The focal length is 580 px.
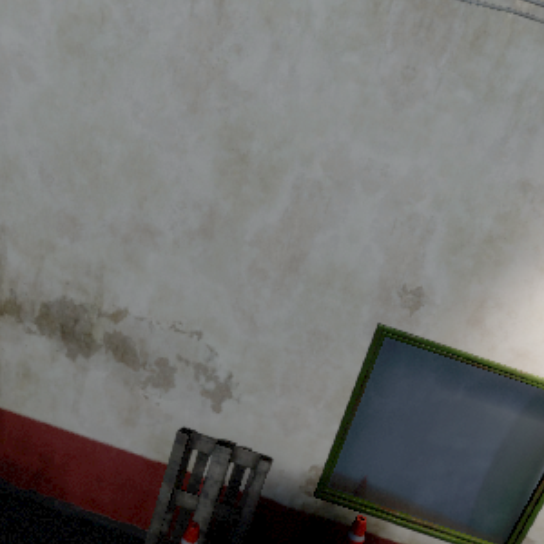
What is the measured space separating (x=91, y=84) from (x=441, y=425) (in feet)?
11.6

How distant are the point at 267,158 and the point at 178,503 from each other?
2842 millimetres

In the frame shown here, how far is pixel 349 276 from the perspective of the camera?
4262mm

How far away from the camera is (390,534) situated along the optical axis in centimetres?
456

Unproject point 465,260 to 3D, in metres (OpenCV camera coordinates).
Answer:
(1.36, -0.06, 4.11)

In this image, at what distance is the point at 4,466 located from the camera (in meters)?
5.07

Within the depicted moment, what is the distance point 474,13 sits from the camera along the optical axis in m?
3.87

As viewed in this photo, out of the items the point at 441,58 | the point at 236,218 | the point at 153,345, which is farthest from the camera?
the point at 153,345

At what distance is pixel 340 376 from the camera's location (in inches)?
173

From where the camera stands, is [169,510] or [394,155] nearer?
[394,155]

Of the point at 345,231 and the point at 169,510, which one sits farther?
the point at 169,510

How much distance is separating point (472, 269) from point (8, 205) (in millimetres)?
3455

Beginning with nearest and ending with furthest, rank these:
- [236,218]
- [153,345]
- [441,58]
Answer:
[441,58], [236,218], [153,345]

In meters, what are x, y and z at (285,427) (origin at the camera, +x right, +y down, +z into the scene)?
(0.11, 1.26, 4.55)

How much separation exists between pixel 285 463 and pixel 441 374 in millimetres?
1458

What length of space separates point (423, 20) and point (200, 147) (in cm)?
163

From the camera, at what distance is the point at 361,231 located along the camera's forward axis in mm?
4194

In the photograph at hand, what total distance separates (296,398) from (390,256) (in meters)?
1.31

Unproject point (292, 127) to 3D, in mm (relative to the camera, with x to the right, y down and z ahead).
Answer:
(149, -926, 4165)

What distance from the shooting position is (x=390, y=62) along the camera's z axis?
4.00 meters

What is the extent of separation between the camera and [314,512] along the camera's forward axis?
4.64m

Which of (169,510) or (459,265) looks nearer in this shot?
(459,265)

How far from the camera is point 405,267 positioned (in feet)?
13.7
